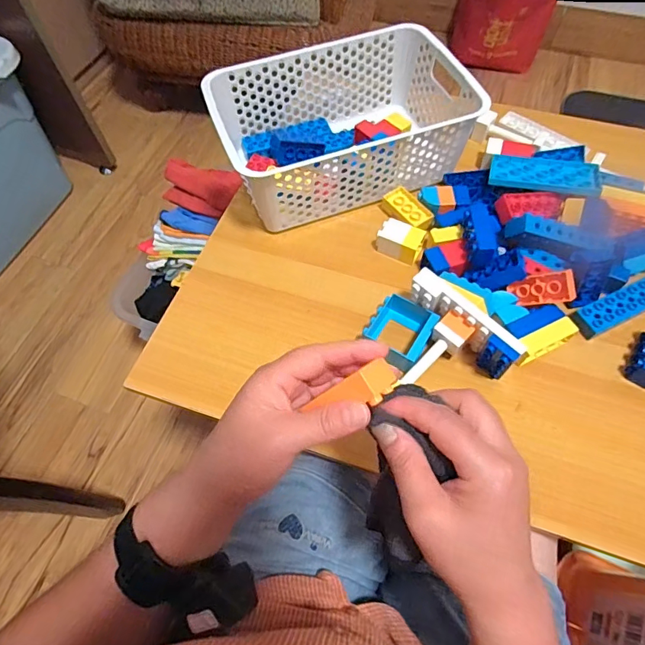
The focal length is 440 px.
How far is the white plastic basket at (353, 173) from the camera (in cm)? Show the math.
Edge pixels: (231, 164), (482, 86)
Actual size ≈ 34.6 cm
Size in pixels = √((482 - 231)² + (164 - 86)²) = 263 px
Distance = focal length × actual size / size in pixels = 440 × 34.6 / 263 = 57.9 cm
